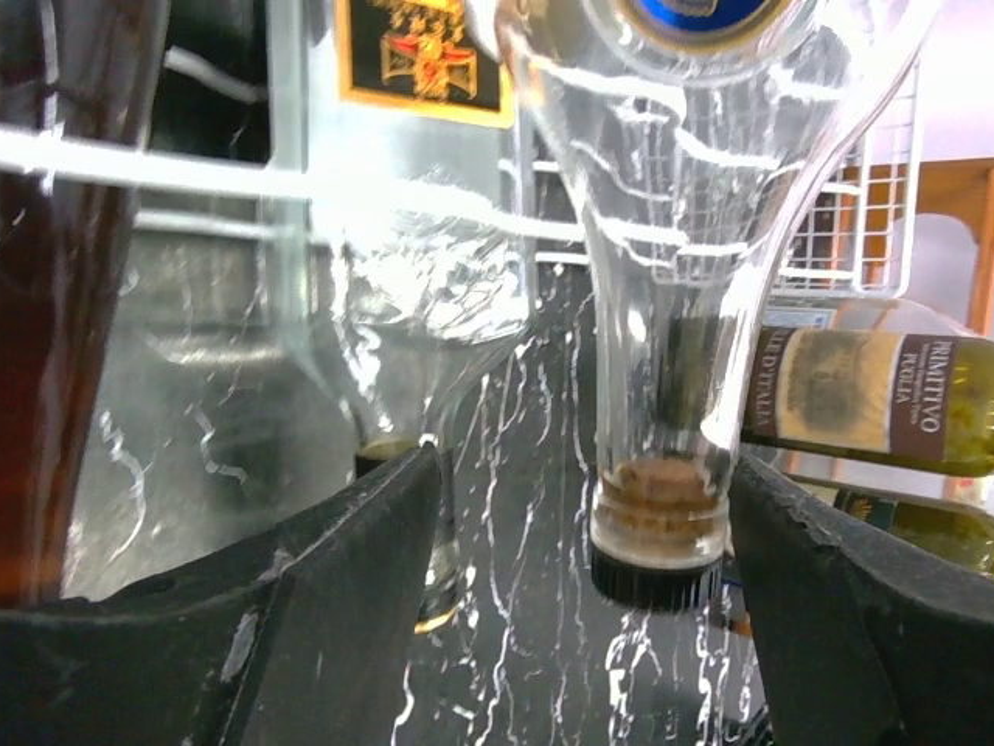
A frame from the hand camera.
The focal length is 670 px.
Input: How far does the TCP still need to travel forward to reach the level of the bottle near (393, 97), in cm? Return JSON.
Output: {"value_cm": 7.3}
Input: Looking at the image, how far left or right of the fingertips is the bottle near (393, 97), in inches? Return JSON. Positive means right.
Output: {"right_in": -1.8}
